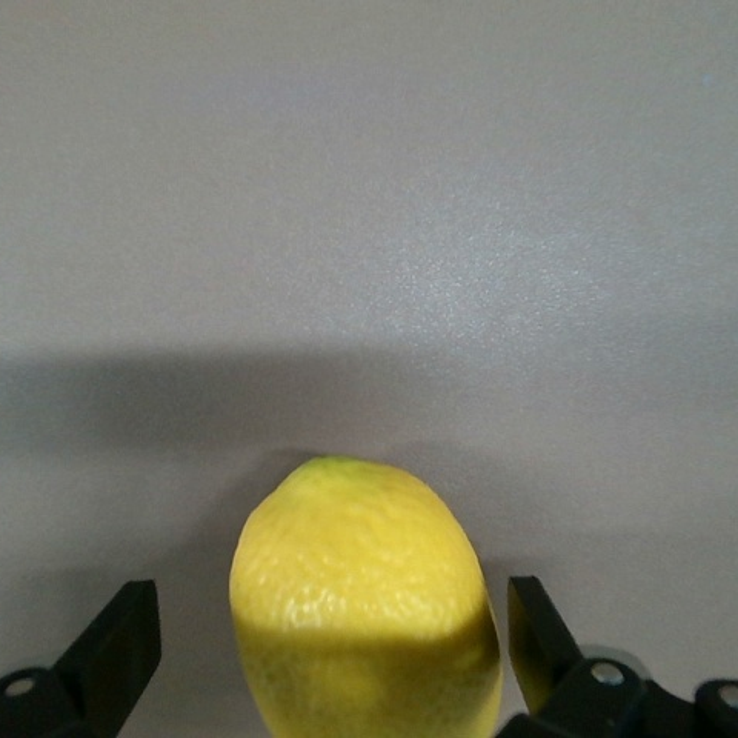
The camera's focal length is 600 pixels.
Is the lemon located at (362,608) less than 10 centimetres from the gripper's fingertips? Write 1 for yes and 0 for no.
1
